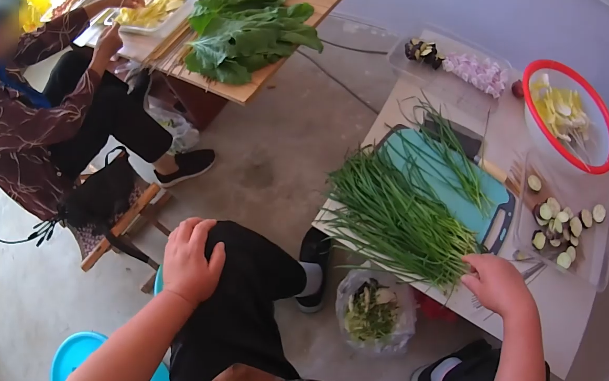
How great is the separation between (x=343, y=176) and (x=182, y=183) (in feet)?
2.263

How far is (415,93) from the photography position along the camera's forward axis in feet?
2.759

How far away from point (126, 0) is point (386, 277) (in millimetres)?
1248

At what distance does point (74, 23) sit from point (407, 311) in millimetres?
1375

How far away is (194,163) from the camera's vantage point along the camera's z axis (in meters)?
1.131

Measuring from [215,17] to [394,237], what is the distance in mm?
656

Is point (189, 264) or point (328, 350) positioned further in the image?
point (328, 350)

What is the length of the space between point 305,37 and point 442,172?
46.3 cm

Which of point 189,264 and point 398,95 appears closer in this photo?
point 189,264

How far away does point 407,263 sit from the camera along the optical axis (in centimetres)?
65.9

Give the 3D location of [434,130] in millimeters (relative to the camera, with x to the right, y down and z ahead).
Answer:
(345, -151, 788)

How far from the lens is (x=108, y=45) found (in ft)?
2.414

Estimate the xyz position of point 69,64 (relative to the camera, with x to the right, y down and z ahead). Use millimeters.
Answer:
(-837, -481, 889)

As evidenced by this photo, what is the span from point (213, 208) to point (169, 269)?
0.640 m

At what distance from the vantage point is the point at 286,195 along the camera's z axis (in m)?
1.086

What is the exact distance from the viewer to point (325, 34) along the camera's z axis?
134.8 cm

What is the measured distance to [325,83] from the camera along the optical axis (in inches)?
50.25

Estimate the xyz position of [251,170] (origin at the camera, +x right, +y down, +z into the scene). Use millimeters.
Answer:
(-189, -72, 1145)

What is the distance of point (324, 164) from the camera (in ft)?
3.632

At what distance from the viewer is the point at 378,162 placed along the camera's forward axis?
0.764 meters
